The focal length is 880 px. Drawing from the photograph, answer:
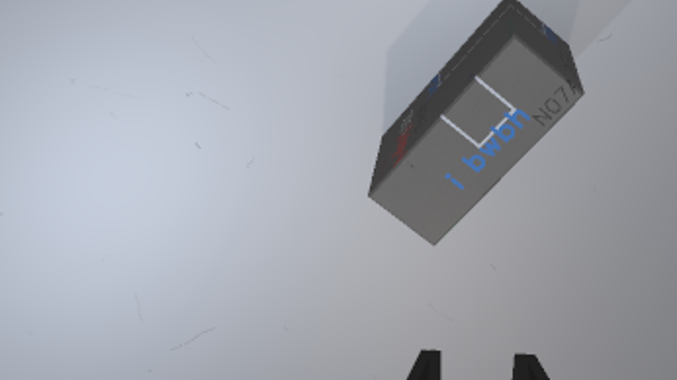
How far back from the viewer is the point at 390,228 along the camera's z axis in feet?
1.16

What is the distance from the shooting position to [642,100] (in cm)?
31.7

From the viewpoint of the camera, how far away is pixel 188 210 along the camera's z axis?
0.36m

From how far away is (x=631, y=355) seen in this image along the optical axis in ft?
1.20

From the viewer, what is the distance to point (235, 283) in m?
0.38

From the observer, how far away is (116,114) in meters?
0.35

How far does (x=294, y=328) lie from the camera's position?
38.3cm

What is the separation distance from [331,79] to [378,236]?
0.07 metres

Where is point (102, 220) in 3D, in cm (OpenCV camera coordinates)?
(-9.7, 1.3, 37.1)

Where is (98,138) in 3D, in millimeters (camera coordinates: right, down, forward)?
(-94, -20, 355)

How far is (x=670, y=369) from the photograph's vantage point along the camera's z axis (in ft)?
1.20
